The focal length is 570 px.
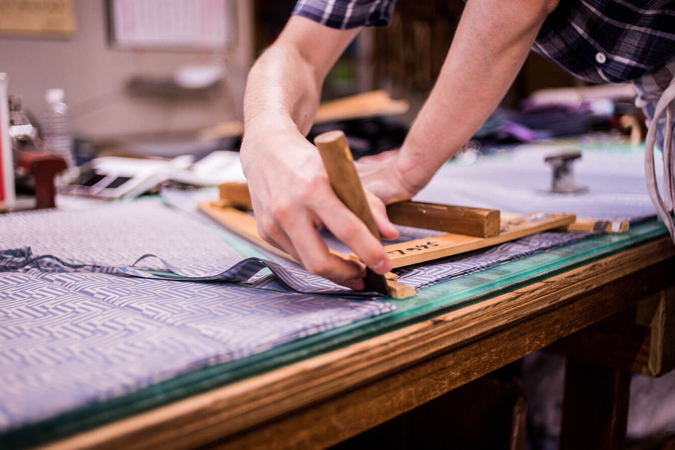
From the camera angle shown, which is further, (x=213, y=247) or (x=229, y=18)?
(x=229, y=18)

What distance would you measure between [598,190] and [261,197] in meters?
0.87

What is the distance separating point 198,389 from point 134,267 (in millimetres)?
302

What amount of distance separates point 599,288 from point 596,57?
306mm

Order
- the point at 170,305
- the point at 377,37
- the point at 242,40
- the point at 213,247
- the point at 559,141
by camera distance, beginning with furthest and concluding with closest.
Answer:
the point at 377,37, the point at 242,40, the point at 559,141, the point at 213,247, the point at 170,305

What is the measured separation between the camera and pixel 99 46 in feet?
7.11

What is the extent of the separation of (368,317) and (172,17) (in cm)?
228

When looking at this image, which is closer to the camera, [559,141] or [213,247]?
[213,247]

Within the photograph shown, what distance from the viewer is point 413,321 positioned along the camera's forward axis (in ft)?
1.53

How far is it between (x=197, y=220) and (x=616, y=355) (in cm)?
67

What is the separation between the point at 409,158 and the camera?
74 centimetres

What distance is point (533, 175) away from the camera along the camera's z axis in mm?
1387

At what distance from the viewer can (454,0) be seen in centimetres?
367

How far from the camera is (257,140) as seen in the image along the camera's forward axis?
1.66 ft

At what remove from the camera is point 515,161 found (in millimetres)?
1672

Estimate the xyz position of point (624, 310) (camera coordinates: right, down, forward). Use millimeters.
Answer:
(417, 124, 839)

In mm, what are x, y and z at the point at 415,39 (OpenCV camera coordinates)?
(480, -1148, 3514)

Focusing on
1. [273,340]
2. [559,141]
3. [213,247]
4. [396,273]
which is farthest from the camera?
[559,141]

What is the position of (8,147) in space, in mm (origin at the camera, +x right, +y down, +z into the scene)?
(-554, -130, 947)

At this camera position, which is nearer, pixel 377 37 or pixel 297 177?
pixel 297 177

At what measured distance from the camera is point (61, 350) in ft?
1.25

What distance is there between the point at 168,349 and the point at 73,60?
2.06 meters

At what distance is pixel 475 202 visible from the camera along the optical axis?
3.37 feet
